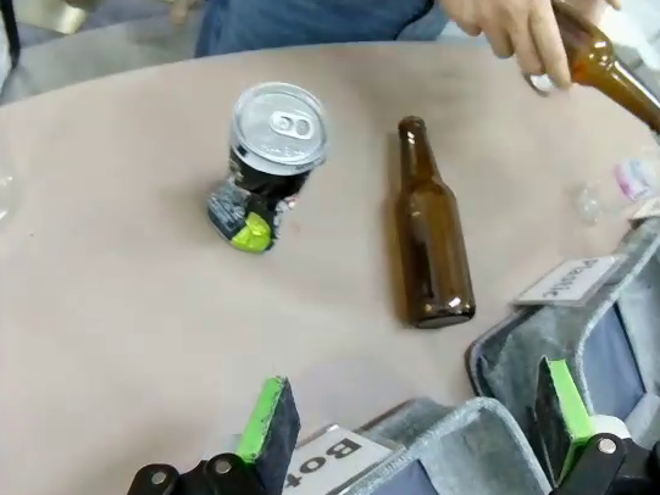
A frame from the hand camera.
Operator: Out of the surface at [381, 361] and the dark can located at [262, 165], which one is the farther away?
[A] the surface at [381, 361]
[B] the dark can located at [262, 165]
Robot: [A] the surface at [381, 361]
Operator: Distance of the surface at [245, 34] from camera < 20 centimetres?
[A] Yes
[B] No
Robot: [B] No
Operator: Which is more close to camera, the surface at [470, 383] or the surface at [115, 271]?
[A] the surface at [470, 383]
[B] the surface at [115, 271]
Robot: [B] the surface at [115, 271]
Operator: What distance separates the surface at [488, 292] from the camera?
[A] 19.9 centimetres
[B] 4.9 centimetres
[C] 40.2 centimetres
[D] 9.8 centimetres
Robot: [C] 40.2 centimetres
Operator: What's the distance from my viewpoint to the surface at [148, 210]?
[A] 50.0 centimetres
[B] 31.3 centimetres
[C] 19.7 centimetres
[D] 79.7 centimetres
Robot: [B] 31.3 centimetres
